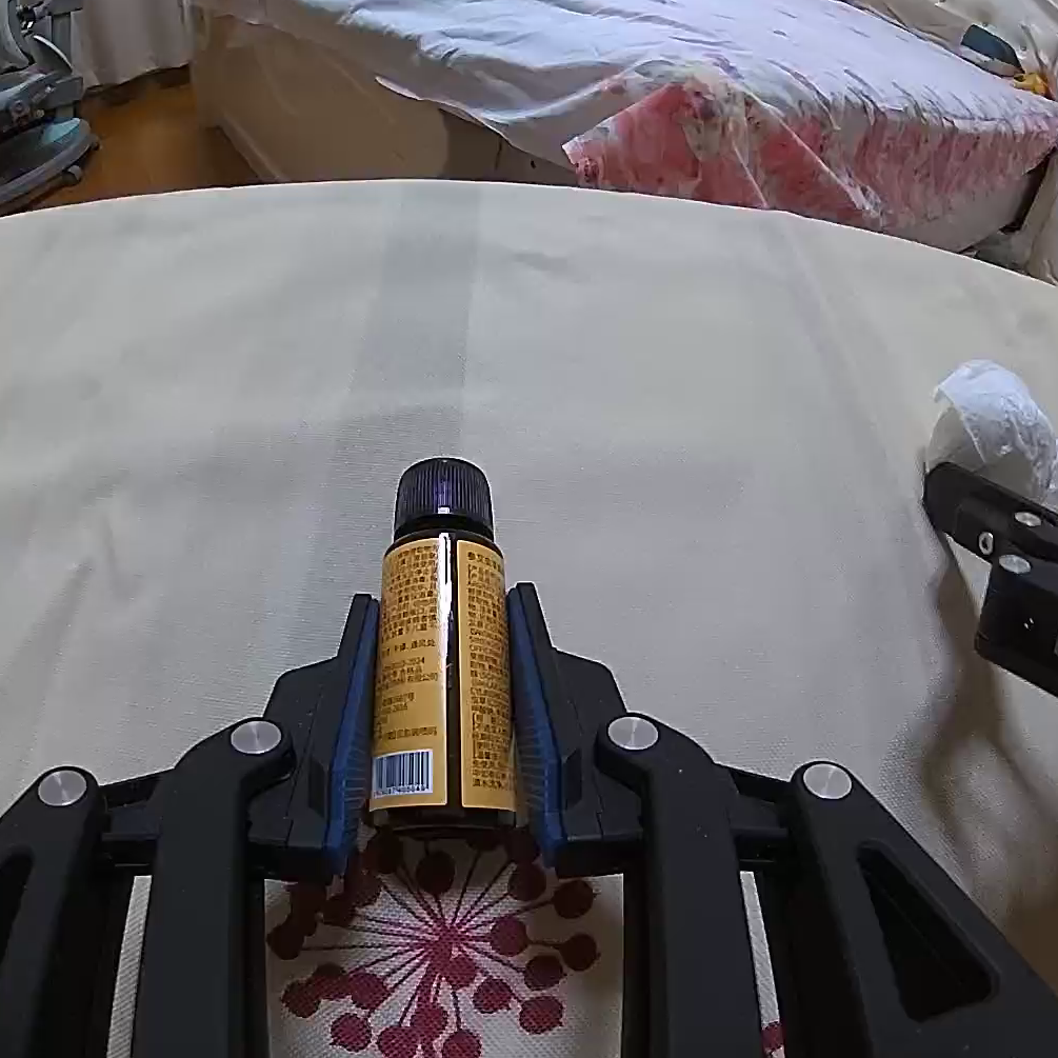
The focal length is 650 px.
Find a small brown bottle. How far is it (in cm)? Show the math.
Location: (441, 665)
Edges: (378, 647), (507, 641)
Size in pixels = √((507 − 378)² + (647 − 641)²) = 129 px
Physical size ≈ 2.1 cm
Distance = focal length × physical size / size in pixels = 650 × 2.1 / 129 = 10.6 cm
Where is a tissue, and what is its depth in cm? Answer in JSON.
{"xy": [991, 427], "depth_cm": 12.7}
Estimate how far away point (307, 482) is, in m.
0.15
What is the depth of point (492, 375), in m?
0.17
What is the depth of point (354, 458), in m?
0.16
